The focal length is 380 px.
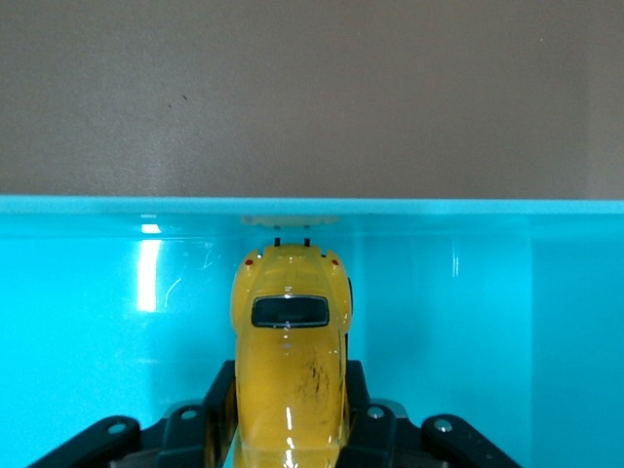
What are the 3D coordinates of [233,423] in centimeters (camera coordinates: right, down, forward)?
(-3.1, 7.0, 14.2)

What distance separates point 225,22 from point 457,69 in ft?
0.421

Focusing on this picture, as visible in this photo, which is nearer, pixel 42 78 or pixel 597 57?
pixel 42 78

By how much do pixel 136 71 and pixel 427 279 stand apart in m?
0.179

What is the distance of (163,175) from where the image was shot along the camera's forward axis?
0.581 feet

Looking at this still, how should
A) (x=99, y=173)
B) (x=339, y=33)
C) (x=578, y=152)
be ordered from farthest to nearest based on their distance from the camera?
(x=578, y=152), (x=339, y=33), (x=99, y=173)

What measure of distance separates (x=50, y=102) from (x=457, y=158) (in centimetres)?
20.4

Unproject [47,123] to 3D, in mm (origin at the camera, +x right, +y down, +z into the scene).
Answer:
(-120, -51, 167)

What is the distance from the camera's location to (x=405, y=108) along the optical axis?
0.205 m

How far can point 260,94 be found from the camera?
0.619 feet

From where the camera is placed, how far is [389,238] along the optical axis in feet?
0.661

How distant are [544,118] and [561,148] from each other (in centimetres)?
2.1

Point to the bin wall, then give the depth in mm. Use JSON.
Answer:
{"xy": [457, 282], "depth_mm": 210}

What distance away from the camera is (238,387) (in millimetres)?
125

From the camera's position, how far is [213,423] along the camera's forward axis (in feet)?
0.394

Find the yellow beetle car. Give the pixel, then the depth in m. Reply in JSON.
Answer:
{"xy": [290, 351], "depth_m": 0.123}

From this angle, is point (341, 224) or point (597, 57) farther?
point (597, 57)

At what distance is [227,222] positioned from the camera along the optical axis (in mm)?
126

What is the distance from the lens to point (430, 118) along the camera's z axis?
0.684ft
